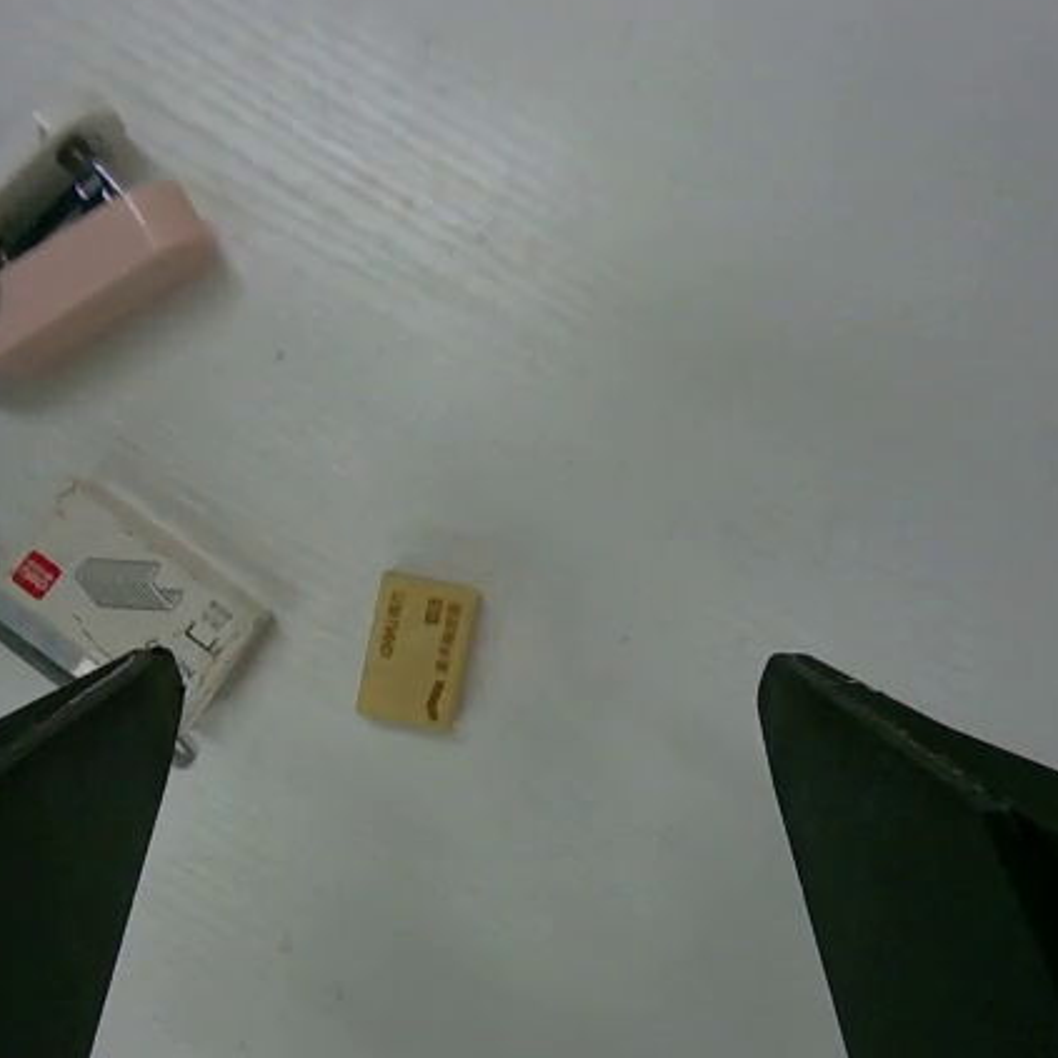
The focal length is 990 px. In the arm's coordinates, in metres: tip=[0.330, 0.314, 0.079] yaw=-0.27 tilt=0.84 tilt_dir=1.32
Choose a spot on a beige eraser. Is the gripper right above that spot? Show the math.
Beige eraser: at (418, 649)
Spot straight below the gripper: (476, 626)
Error right in the picture ≈ -0.013 m
Error up in the picture ≈ -0.005 m
Picture right, in the arm's axes = (cos(yaw), sin(yaw)) = (cos(-0.27), sin(-0.27)) = (0.964, -0.267)
Picture up, in the arm's axes = (-sin(yaw), cos(yaw)) = (0.267, 0.964)
Move = error right × picture right + error up × picture up = -0.013 × (0.964, -0.267) + (-0.005) × (0.267, 0.964) = (-0.014, -0.001) m
New position = tip + move = (0.330, 0.314) + (-0.014, -0.001) = (0.316, 0.313) m
Length of the move = √((-0.014)² + (-0.001)²) = 0.014 m
Lined up (within 0.02 m)? 0.014 < 0.02, so yes
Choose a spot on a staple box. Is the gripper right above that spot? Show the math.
Staple box: at (136, 596)
Spot straight below the gripper: (476, 626)
Error right in the picture ≈ -0.075 m
Error up in the picture ≈ 0.007 m
Picture right, in the arm's axes = (cos(yaw), sin(yaw)) = (cos(-0.27), sin(-0.27)) = (0.964, -0.267)
Picture up, in the arm's axes = (-sin(yaw), cos(yaw)) = (0.267, 0.964)
Move = error right × picture right + error up × picture up = -0.075 × (0.964, -0.267) + 0.007 × (0.267, 0.964) = (-0.070, 0.027) m
New position = tip + move = (0.330, 0.314) + (-0.070, 0.027) = (0.260, 0.341) m
Length of the move = √((-0.070)² + 0.027²) = 0.075 m
Lined up (within 0.02 m)? 0.075 ≥ 0.02, so no
